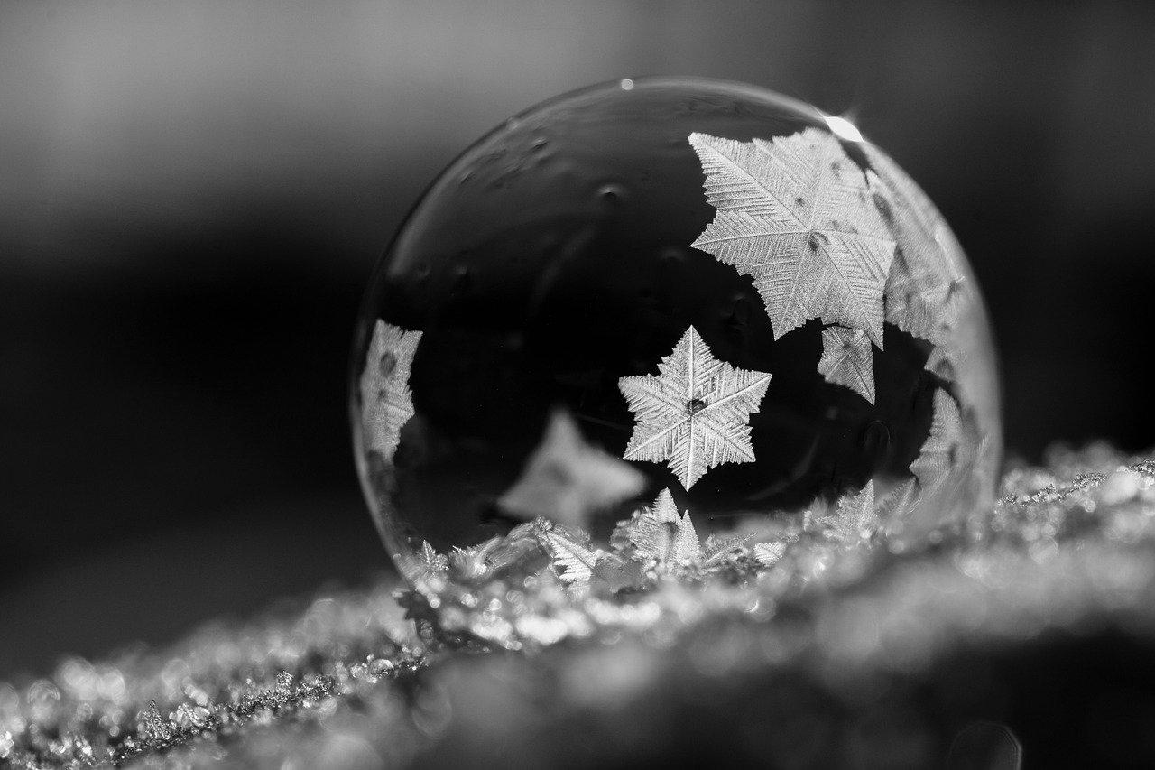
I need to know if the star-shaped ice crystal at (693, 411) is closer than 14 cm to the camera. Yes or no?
Yes
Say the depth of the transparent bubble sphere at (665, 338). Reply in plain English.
It's 10 cm away.
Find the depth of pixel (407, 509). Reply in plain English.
Close to 11 cm.
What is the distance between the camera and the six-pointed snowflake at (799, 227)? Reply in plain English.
It's 11 cm away.
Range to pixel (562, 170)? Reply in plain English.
That's 11 cm.
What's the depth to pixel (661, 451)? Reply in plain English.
Roughly 10 cm.
